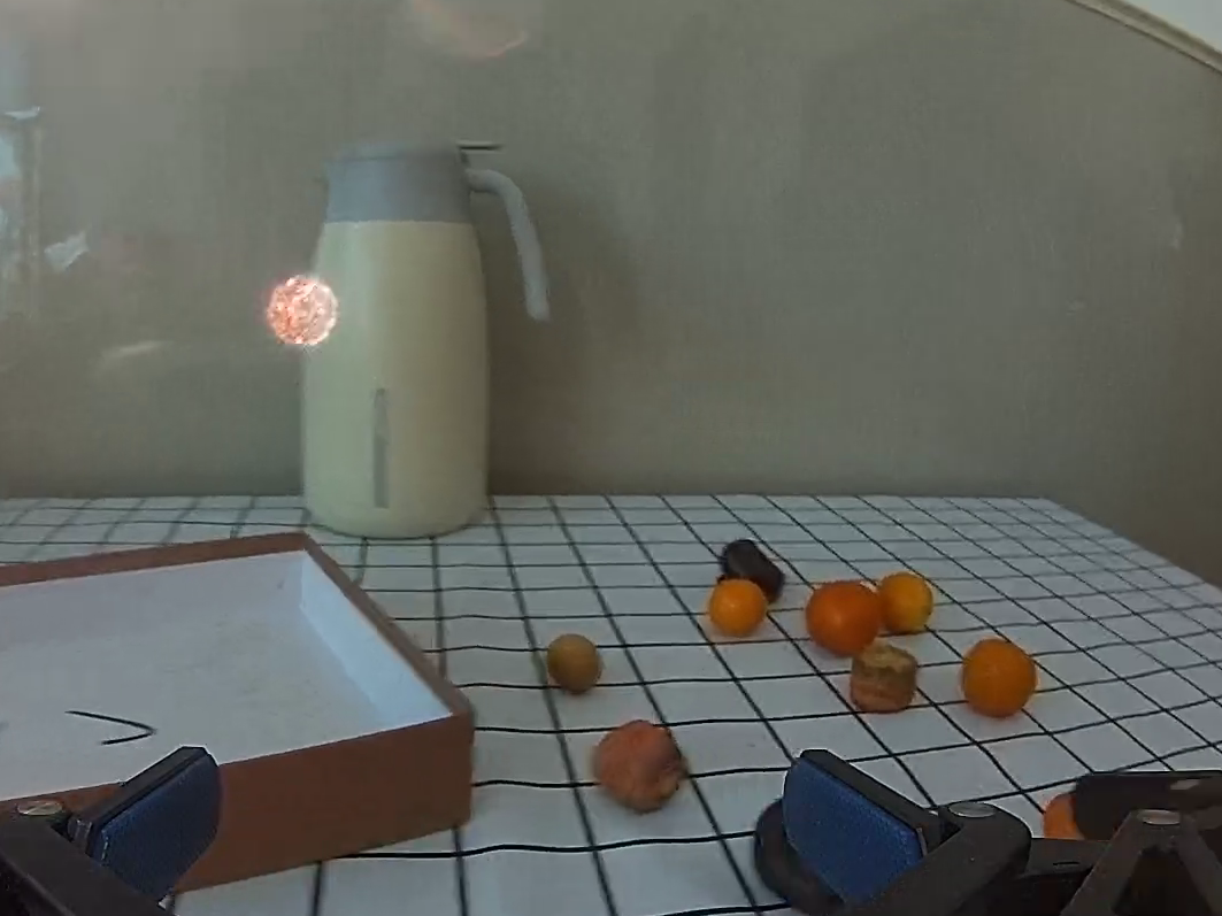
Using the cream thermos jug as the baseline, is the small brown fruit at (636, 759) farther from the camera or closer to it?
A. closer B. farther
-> A
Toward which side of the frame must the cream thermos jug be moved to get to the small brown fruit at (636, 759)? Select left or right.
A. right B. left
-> A
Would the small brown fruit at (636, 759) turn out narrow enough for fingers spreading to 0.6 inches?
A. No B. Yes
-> A
